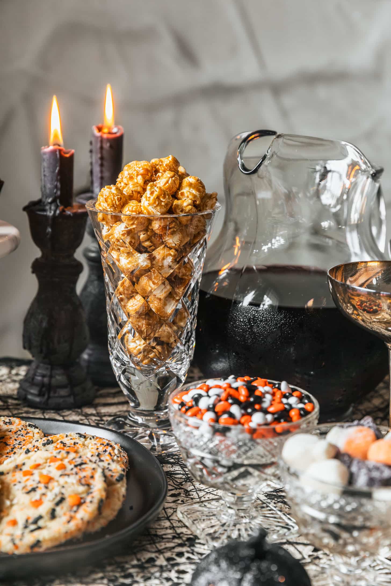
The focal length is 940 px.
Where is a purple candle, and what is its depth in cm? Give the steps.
Position in the image: (57, 166)
Endpoints: (54, 95), (58, 205)
Size in the image = √((58 − 54)² + (205 − 95)²) = 110 px
Real size ≈ 9.4 cm
Distance = focal length × real size ÷ size in the image = 940 × 9.4 ÷ 110 = 80.3 cm
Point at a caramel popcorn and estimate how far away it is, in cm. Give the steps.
Position in the image: (152, 250)
Endpoints: (151, 366), (156, 158)
Size in the image = √((156 − 151)² + (366 − 158)²) = 208 px
Real size ≈ 15.6 cm
Distance = focal length × real size ÷ size in the image = 940 × 15.6 ÷ 208 = 70.5 cm
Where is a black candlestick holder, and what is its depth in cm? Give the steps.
Position in the image: (57, 313)
Endpoints: (57, 207), (57, 408)
Size in the image = 408 − 207 = 201 px
Real size ≈ 17.7 cm
Distance = focal length × real size ÷ size in the image = 940 × 17.7 ÷ 201 = 82.8 cm
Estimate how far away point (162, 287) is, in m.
0.716
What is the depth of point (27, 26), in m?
1.005
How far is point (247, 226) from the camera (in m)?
0.806
